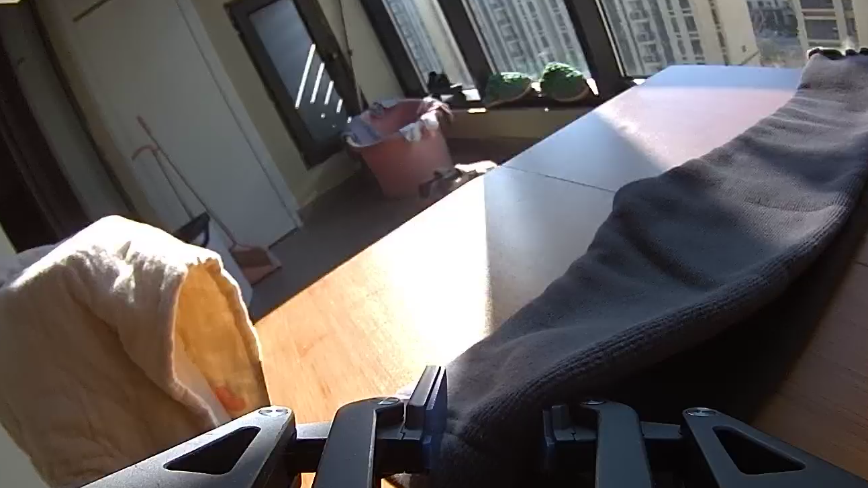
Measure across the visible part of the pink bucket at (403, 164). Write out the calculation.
Actual span ~ 36.2 cm
Edges: (364, 162), (443, 136)
Apparent span = sqrt((443 - 364)**2 + (162 - 136)**2) = 83 px
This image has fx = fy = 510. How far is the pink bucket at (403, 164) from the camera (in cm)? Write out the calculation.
Distance = focal length * actual span / apparent span = 510 * 36.2 / 83 = 222.4 cm
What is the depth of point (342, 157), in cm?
257.6
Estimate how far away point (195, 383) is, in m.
0.28
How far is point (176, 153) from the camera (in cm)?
199.0
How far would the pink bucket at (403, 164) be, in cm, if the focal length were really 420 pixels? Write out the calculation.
Distance = focal length * actual span / apparent span = 420 * 36.2 / 83 = 183.2 cm
